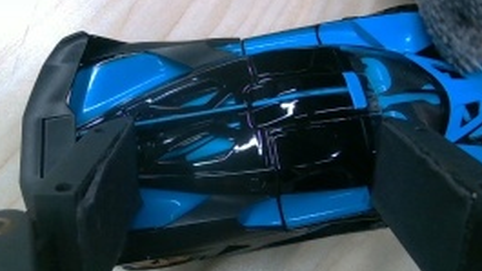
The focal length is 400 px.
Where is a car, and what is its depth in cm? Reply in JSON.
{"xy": [257, 111], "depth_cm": 10.9}
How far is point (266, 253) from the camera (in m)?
0.122
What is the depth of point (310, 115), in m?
0.108
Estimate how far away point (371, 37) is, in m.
0.127
